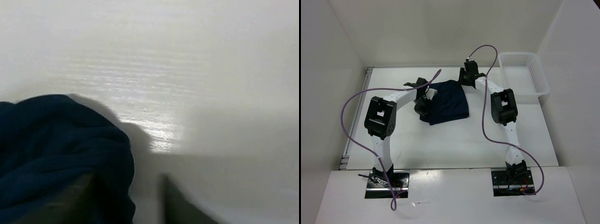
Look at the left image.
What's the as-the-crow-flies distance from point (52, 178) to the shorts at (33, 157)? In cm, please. 2.4
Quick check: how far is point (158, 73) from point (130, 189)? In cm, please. 6.5
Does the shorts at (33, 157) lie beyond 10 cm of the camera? Yes.
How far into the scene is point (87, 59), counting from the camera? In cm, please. 18.5
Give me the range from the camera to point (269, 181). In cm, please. 15.8
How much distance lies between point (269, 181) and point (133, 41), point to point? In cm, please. 10.1
